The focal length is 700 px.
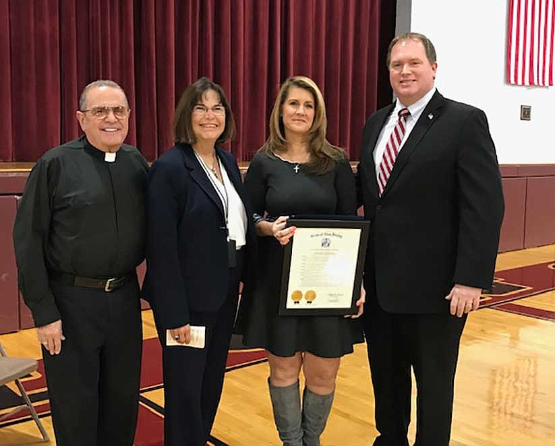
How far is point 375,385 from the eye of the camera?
2859 mm

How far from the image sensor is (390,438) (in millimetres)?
2885

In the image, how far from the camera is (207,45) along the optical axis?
22.0 feet

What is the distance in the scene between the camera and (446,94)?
8.23m

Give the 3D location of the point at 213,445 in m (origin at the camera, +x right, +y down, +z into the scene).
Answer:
(-0.29, 1.00, 3.15)

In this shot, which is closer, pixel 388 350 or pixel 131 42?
pixel 388 350

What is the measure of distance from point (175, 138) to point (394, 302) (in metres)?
1.00

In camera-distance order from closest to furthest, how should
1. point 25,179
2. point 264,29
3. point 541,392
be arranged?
point 541,392 < point 25,179 < point 264,29

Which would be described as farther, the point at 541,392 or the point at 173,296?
the point at 541,392

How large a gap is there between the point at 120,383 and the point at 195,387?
27 cm

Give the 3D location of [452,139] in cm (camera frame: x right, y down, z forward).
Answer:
(61, -29, 246)

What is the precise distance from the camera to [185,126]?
8.30ft

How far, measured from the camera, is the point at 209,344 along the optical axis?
2611mm

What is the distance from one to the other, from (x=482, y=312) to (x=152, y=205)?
3.98 meters

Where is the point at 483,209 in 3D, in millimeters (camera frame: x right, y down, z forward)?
(707, -48, 2414)

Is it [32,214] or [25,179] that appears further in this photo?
[25,179]

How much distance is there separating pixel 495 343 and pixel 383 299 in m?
2.54

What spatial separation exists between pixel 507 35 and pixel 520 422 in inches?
260

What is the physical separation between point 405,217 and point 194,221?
29.8 inches

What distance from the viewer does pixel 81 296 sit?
2363 millimetres

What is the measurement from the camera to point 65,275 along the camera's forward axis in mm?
2359

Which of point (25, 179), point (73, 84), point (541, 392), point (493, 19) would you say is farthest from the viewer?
point (493, 19)

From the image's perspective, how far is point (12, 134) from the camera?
226 inches
